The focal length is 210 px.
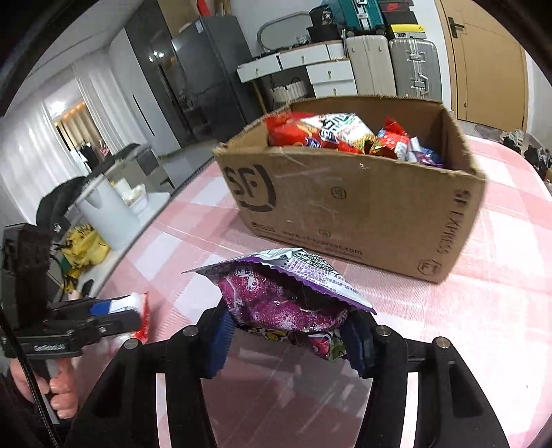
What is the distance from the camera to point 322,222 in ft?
0.56

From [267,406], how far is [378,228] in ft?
0.54

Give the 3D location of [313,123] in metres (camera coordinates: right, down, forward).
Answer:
(0.028, -0.112, 0.187)

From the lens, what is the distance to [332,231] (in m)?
0.17

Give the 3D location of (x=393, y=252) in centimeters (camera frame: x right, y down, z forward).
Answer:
(8.6, 1.3, 15.2)

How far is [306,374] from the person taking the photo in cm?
14.1

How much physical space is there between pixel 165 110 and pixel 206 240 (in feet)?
11.70

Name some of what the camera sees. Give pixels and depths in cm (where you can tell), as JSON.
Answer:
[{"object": "lit doorway", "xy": [74, 121]}, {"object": "crinkled purple snack bag", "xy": [283, 296], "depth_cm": 9.8}, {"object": "snack-filled brown cardboard box", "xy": [345, 207], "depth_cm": 14.4}]

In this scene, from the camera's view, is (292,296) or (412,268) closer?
(292,296)

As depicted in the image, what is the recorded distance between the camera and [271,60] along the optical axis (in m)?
1.49

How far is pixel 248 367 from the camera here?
15.7cm

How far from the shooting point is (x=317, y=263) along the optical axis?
0.329ft

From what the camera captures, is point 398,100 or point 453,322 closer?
point 453,322

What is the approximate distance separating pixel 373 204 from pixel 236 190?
5.26 inches

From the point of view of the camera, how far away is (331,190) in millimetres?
138

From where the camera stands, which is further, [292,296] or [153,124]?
[153,124]

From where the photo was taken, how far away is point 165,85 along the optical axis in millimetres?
2172

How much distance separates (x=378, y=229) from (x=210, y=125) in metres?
2.93
